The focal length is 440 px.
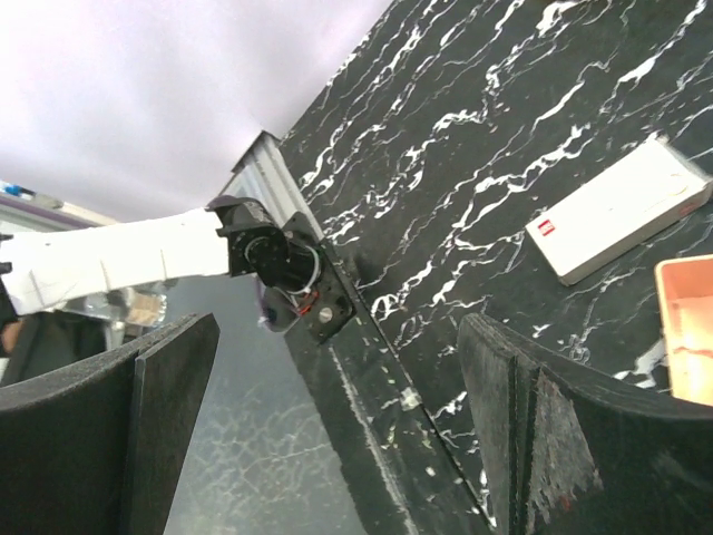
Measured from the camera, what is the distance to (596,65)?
0.41 m

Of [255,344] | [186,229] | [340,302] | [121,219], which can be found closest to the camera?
[186,229]

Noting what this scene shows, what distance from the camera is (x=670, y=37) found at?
373 mm

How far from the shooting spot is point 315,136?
2.177 ft

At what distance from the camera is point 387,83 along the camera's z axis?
59.2 cm

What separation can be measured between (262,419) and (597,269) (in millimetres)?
429

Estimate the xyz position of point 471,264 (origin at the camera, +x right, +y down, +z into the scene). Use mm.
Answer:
(113, -7, 434)

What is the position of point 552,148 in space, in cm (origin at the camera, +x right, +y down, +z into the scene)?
(18.5, -11.7, 41.4)

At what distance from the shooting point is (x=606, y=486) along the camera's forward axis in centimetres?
6.7

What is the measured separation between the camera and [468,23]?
1.731 ft

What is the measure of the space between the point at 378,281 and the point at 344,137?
0.764ft

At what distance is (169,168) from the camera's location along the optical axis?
73.4cm

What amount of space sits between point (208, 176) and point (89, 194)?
191 mm

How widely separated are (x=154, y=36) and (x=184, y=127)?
13.9 centimetres

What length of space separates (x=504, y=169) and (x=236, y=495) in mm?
508

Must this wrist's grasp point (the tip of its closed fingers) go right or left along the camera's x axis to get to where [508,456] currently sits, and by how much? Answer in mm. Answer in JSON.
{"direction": "right", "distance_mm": 45}

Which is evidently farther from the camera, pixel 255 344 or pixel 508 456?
pixel 255 344

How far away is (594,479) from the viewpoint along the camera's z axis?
0.230 ft

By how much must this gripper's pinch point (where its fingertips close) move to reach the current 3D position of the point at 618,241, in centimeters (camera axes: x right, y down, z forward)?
(20.4, -3.9, 17.6)

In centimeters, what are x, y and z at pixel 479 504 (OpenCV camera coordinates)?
(10.3, 19.6, 36.7)

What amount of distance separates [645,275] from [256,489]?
0.48m

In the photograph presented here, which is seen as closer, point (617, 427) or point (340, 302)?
point (617, 427)

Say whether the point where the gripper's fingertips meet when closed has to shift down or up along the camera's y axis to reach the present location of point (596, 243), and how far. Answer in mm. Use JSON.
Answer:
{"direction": "up", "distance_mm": 38}

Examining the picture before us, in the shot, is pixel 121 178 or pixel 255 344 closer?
pixel 255 344

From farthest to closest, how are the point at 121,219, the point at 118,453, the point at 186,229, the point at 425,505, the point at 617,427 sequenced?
1. the point at 121,219
2. the point at 186,229
3. the point at 425,505
4. the point at 118,453
5. the point at 617,427

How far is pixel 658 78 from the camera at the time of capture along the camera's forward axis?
37.0cm

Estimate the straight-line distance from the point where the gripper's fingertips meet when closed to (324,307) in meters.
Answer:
0.39
